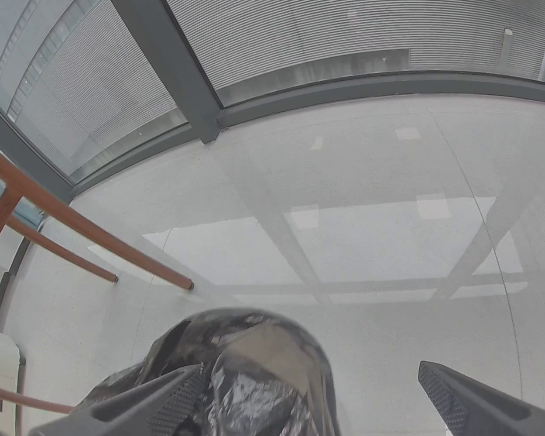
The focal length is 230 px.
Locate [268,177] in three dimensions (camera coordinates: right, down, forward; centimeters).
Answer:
(-1.2, -11.2, 62.9)

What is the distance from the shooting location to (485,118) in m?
0.48

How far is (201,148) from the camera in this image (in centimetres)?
92.5

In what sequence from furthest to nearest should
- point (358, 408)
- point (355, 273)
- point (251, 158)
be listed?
point (251, 158) → point (355, 273) → point (358, 408)

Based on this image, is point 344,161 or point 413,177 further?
point 344,161

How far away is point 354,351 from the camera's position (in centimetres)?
29.5

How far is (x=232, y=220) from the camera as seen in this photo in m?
0.58

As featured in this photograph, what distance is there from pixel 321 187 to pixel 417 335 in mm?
380

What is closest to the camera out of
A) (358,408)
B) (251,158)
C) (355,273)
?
(358,408)

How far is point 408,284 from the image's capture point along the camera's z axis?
1.056 feet

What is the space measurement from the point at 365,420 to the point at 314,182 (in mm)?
501

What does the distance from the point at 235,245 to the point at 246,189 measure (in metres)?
0.18

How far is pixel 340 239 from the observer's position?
16.82 inches

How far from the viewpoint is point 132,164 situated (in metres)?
1.20

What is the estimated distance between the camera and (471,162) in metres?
0.41

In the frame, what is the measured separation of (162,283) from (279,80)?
812 millimetres

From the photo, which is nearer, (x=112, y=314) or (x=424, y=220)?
(x=424, y=220)

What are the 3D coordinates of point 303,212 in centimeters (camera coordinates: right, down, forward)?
(6.9, -1.3, 50.3)

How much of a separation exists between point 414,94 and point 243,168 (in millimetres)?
638

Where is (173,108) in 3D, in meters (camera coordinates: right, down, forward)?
(-0.469, -0.513, 1.001)

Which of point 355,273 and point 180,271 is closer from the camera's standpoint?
point 355,273

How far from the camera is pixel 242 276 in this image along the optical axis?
0.47m

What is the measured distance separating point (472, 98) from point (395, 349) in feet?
2.79
